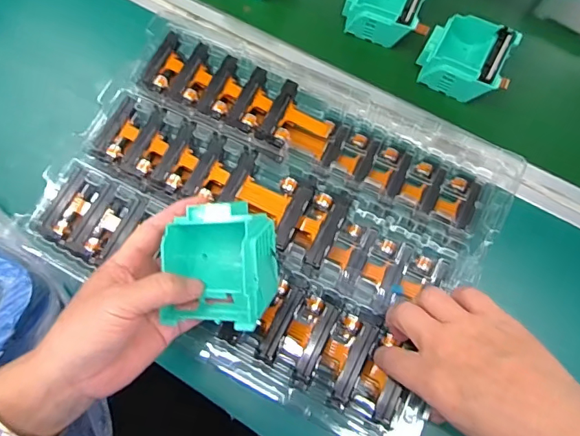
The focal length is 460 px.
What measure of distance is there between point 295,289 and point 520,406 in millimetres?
177

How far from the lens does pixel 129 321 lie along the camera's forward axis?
27.8 centimetres

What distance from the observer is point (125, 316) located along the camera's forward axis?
0.276 metres

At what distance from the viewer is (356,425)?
366 mm

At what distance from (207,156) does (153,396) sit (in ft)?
1.441

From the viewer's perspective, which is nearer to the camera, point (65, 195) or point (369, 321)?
point (369, 321)

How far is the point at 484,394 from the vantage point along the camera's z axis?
0.885ft

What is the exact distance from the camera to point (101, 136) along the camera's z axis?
16.77 inches

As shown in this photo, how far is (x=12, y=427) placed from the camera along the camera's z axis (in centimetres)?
26.8

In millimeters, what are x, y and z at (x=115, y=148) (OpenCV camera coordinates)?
(-164, -66, 422)

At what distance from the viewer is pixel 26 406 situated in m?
0.269

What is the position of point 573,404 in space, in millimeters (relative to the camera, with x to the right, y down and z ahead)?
(153, 101, 254)

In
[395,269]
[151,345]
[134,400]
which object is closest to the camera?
[151,345]

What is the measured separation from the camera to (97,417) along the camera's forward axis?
416 millimetres

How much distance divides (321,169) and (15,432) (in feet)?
0.972

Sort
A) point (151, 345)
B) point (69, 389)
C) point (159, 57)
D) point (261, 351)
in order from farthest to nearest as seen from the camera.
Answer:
point (159, 57) > point (261, 351) > point (151, 345) > point (69, 389)

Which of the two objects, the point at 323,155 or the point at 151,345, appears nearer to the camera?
the point at 151,345

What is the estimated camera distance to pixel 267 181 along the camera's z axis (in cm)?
44.0

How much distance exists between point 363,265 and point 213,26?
1.050 ft

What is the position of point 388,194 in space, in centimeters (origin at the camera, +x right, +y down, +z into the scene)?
(8.9, -2.2, 41.8)

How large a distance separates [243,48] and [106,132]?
6.20 inches

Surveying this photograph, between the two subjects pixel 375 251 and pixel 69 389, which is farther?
pixel 375 251

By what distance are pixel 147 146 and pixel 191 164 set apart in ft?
0.155
